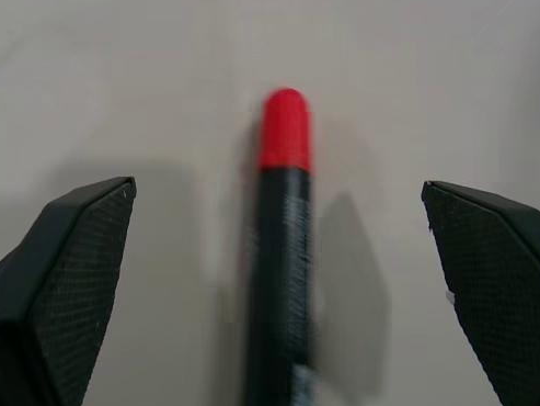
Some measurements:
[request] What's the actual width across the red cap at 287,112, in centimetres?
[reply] roughly 1.6 cm
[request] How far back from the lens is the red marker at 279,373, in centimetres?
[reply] roughly 11.2 cm
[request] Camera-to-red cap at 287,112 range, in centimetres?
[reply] roughly 15.2 cm
